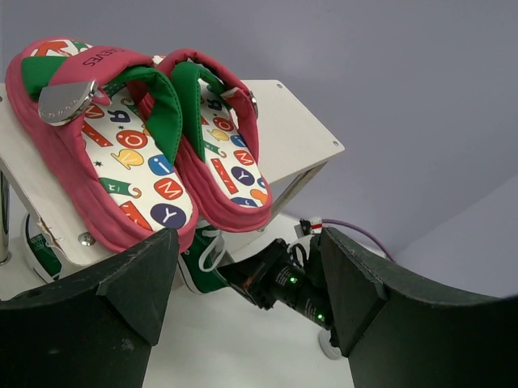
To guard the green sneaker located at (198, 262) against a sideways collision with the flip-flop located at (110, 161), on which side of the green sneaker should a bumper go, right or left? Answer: left
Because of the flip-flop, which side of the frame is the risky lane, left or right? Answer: left
